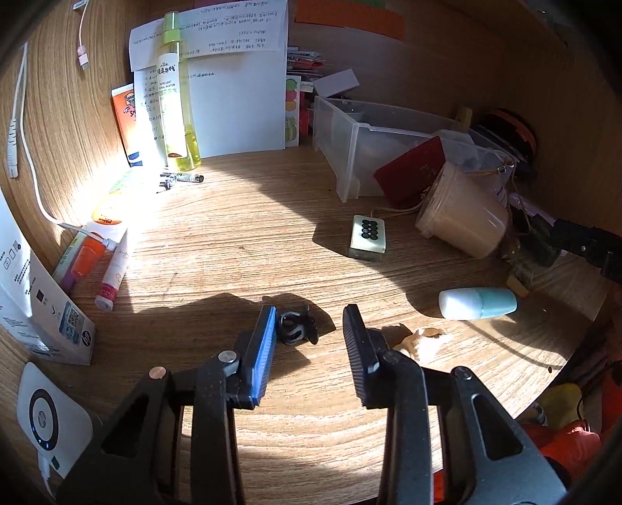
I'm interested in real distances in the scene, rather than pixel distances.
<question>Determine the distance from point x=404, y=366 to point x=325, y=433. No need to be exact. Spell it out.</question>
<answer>fifty-seven millimetres</answer>
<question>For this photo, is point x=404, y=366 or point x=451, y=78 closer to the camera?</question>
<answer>point x=404, y=366</answer>
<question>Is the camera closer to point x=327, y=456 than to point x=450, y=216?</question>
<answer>yes</answer>
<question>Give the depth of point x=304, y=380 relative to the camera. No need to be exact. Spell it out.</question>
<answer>one hundred eight millimetres</answer>
